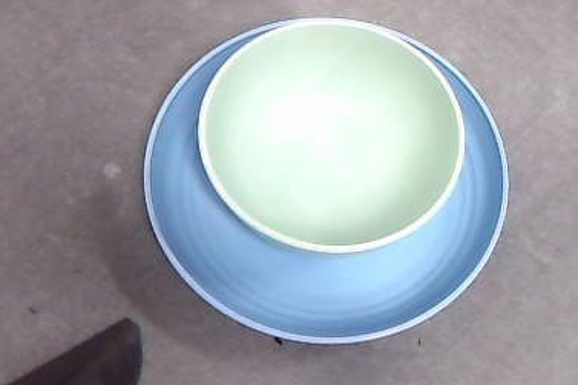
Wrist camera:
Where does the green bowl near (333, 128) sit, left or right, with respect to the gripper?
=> left
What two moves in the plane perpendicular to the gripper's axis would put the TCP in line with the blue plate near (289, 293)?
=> 0.053 m left and 0.119 m down
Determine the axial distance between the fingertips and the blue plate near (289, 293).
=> 0.214 m
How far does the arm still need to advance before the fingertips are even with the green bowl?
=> 0.294 m
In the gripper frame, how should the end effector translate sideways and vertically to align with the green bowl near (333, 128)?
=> 0.033 m left and 0.052 m down
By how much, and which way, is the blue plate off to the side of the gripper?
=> 0.053 m left
